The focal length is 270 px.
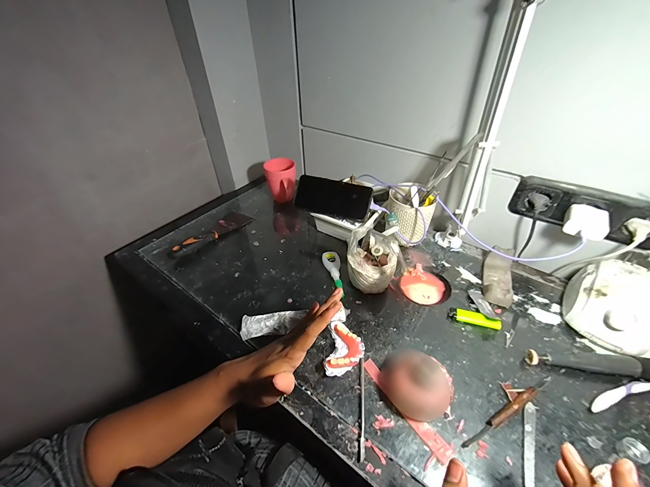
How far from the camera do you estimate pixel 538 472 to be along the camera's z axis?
318 mm

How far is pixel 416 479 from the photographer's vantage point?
31.7cm

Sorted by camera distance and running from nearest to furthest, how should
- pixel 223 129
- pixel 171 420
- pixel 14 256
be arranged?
pixel 171 420 → pixel 14 256 → pixel 223 129

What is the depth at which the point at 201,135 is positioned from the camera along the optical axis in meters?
0.729

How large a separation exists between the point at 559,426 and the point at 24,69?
892mm

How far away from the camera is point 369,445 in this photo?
1.111ft

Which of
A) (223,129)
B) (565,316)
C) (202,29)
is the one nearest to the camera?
(565,316)

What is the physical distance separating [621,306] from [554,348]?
0.356 ft

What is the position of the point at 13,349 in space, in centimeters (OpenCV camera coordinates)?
(-67.8, 23.1, 59.7)

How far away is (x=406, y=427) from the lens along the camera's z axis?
0.353 m

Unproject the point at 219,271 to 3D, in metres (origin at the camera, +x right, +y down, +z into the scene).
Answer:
(-0.215, 0.056, 0.559)

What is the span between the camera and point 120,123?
57.8cm

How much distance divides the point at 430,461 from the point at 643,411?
294mm

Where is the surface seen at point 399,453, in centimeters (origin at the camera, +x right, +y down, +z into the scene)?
(9.0, 25.5, 33.3)

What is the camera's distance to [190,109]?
670mm

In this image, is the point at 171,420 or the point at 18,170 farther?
the point at 18,170

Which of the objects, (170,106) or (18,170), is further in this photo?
(170,106)

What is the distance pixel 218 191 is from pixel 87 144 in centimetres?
32.5

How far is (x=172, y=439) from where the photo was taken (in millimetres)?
352

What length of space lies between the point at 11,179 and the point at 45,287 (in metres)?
0.241

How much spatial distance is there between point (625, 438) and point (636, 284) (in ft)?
0.730

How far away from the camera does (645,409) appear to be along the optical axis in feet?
1.179

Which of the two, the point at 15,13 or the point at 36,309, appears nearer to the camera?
the point at 15,13
